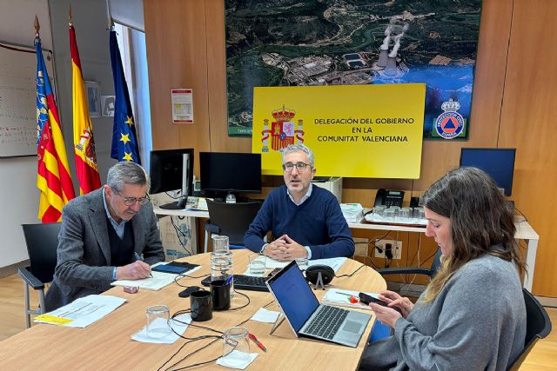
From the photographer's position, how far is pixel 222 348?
121 centimetres

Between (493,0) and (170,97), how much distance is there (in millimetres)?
3097

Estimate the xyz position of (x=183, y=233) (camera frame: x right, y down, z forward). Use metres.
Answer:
(-1.01, 0.51, 4.08)

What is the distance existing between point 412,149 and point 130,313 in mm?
2665

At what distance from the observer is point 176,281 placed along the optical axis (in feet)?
5.76

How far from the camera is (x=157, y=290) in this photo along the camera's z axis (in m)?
1.65

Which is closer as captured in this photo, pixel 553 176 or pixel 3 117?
pixel 553 176

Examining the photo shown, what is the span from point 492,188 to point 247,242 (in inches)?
57.6

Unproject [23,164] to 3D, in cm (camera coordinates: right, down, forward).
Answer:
(-266, -22, 400)

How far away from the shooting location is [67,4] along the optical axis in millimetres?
4449

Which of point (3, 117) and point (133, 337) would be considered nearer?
point (133, 337)

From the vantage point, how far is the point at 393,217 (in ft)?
10.3

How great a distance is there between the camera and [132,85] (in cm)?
545

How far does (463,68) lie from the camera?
3189 millimetres

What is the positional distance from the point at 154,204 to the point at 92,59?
2299mm

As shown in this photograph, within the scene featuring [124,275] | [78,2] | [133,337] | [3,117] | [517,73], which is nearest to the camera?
[133,337]

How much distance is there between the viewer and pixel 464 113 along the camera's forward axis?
324 centimetres

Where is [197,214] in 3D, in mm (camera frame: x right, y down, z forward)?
(-729, 260, 3479)

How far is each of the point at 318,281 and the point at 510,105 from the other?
250 centimetres

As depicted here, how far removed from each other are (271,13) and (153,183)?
6.39 feet

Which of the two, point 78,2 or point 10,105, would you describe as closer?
point 10,105

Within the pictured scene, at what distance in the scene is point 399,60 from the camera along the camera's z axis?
3344mm

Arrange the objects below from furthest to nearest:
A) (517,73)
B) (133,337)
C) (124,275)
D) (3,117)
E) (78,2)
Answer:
(78,2) → (3,117) → (517,73) → (124,275) → (133,337)
